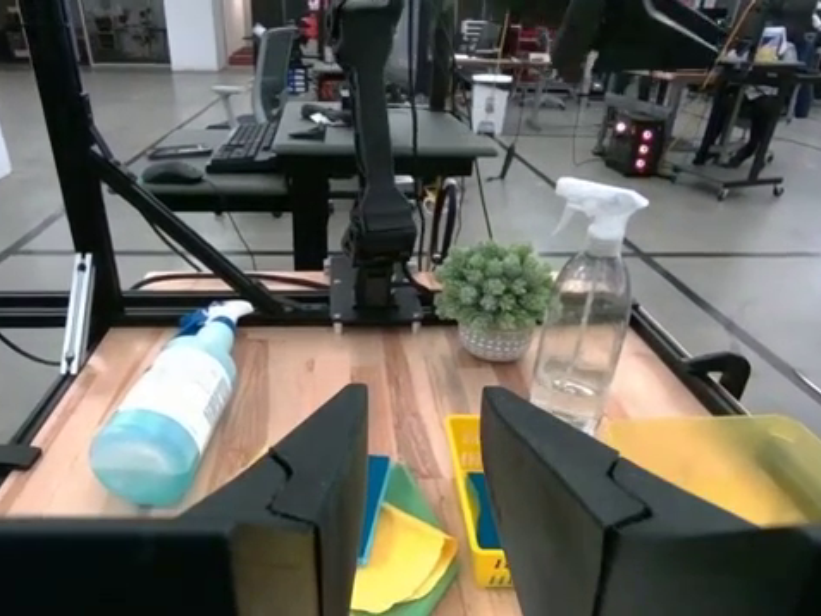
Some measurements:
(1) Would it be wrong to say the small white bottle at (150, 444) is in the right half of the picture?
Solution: yes
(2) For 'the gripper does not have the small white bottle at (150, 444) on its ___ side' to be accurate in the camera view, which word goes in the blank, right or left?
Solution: right
